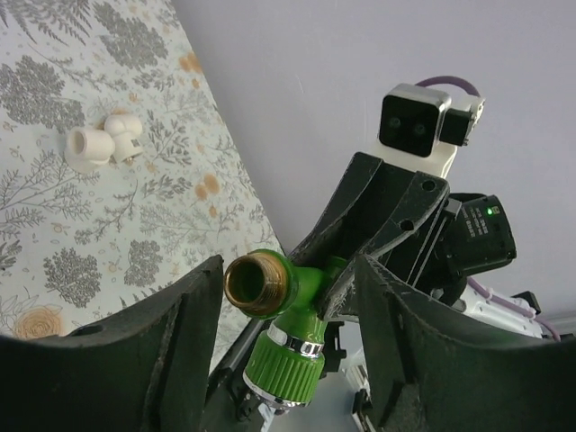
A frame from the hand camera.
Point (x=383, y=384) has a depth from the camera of 9.7 cm.
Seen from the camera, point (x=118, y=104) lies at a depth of 48.7 cm.
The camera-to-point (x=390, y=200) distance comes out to 23.4 cm.
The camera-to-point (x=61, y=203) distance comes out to 37.3 cm.
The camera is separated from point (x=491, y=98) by 63.4 cm.
